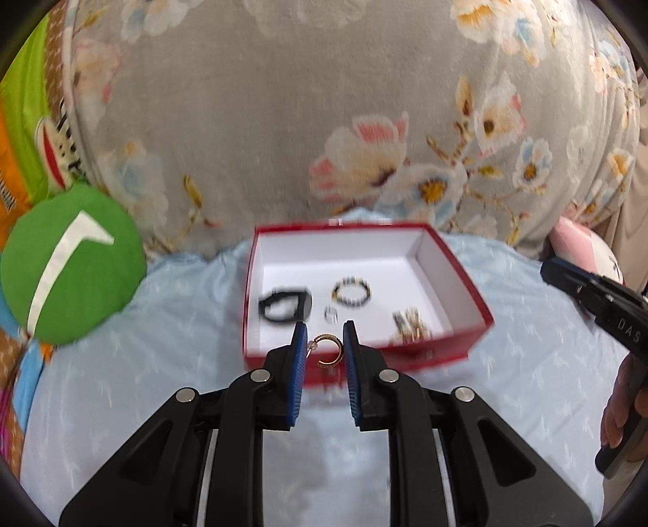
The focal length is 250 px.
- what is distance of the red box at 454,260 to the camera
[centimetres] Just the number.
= 37.5
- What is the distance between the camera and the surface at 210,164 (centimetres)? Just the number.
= 36.7
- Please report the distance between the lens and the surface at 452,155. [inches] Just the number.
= 16.2
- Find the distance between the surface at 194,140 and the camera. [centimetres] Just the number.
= 33.0
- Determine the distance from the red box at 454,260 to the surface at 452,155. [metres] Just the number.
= 0.213
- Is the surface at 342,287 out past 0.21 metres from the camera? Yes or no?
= Yes.
